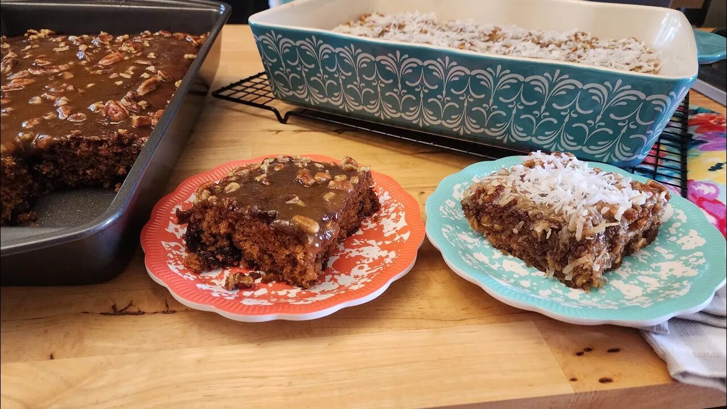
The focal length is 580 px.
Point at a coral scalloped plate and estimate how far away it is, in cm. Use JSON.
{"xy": [278, 298], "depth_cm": 32.1}
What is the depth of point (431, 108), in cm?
43.8
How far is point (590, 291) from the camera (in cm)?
32.1
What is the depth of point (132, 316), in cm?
32.1
